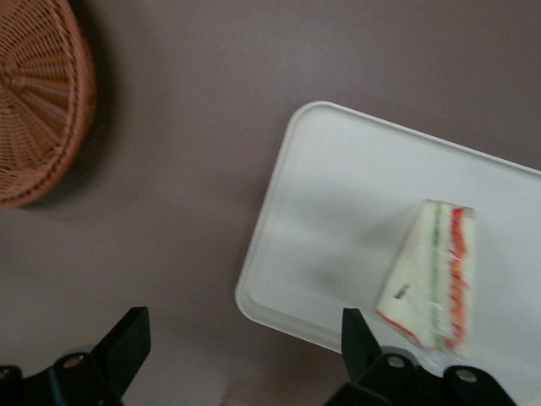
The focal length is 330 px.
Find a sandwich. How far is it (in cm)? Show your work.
Position in the image: (431, 274)
Endpoints: (417, 344), (442, 202)
Size in pixels = sqrt((442 - 417)^2 + (344 - 202)^2) = 144 px
Physical size ≈ 14.5 cm
Depth = focal length * physical size / size in pixels = 330 * 14.5 / 144 = 33.2 cm
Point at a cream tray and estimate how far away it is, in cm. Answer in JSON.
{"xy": [339, 211], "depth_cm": 35.9}
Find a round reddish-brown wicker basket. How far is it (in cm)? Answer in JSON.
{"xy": [33, 102], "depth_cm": 37.4}
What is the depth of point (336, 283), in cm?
38.0
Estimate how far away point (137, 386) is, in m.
0.467
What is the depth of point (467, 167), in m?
0.328
